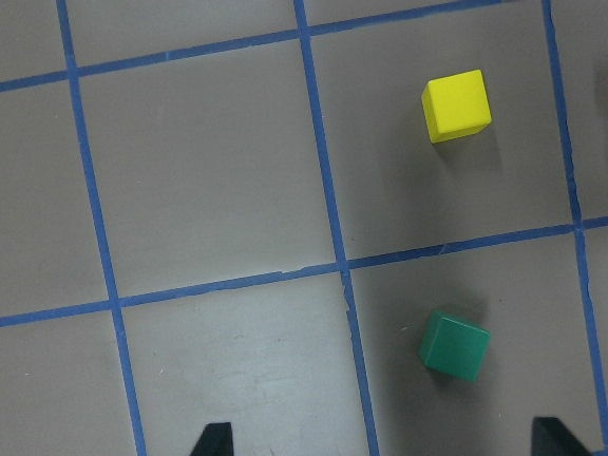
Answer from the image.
Q1. To center the yellow block at (x=456, y=106) on the gripper's axis, what sideways and vertical motion is required?
A1. 90 mm right; 160 mm up

Q2. Tell me the distance from the viewpoint to the green block at (x=454, y=345).
A2. Around 450 mm

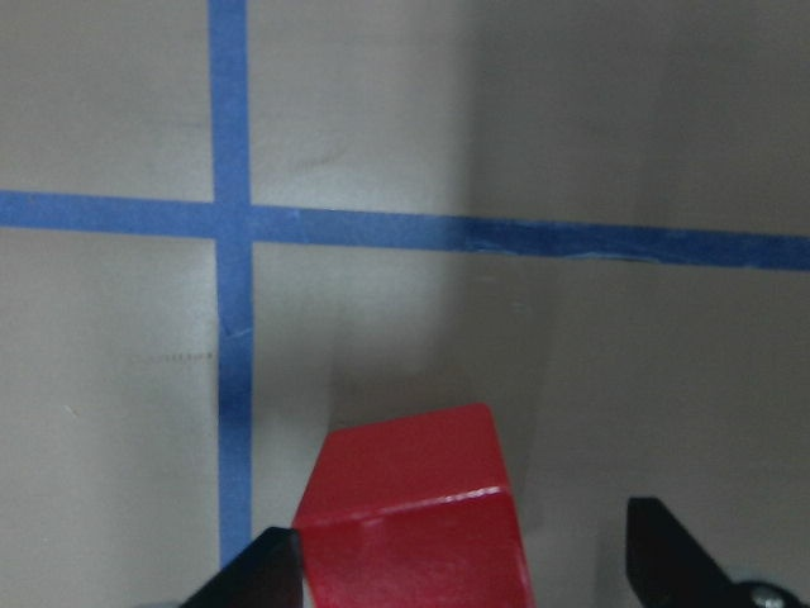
Q3. Tell me the distance from the viewpoint to the red block at (x=406, y=522).
A3. Around 128 mm

